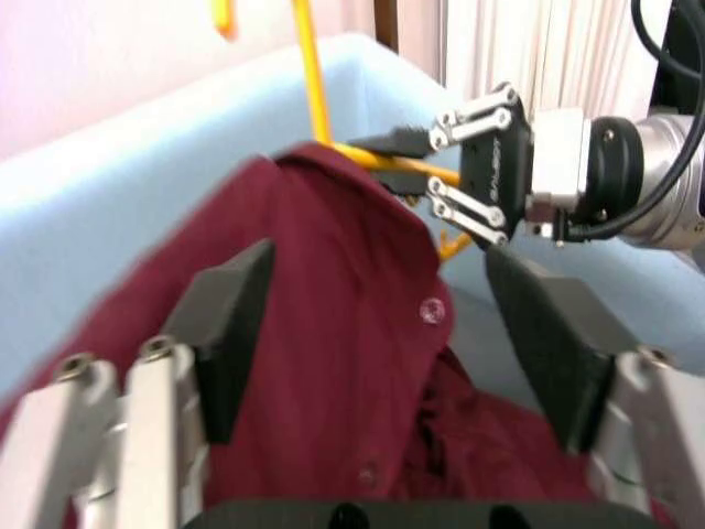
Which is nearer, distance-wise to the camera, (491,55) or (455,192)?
(455,192)

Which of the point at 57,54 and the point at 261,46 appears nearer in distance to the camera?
the point at 57,54

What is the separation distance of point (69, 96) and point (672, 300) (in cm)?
81.8

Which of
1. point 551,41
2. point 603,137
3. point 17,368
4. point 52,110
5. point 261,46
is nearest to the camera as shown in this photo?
point 603,137

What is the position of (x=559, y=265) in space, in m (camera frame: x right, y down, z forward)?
(0.324, -0.003, 0.541)

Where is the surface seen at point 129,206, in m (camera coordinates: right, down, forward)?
(-0.239, -0.050, 0.391)

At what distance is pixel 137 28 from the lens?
1.733 ft

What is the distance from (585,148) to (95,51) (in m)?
0.602

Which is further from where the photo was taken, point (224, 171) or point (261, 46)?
point (261, 46)

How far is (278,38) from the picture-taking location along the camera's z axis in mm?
693

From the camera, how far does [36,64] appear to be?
1.514 feet

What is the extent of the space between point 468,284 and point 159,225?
51.4 centimetres

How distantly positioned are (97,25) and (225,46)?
194 mm

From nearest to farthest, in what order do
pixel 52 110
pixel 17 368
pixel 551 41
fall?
pixel 17 368 → pixel 52 110 → pixel 551 41

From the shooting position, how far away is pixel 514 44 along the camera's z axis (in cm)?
104.4

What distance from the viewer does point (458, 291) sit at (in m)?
0.687

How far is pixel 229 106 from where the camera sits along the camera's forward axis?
47.6 centimetres

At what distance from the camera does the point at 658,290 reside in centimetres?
44.8

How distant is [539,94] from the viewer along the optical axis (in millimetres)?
1066

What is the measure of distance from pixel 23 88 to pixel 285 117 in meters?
0.332

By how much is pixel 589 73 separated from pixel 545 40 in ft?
0.475

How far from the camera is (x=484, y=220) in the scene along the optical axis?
0.262 metres

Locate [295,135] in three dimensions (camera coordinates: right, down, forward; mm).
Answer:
(-76, -147, 531)
